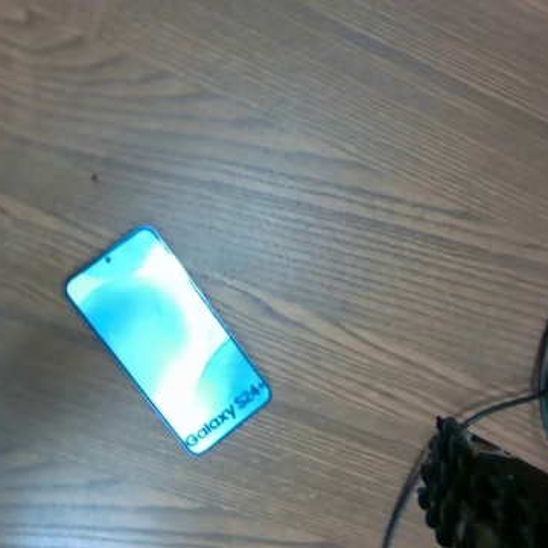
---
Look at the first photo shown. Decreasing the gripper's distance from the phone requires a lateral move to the left.
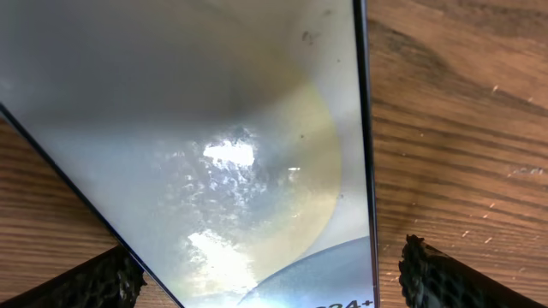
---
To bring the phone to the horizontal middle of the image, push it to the right.
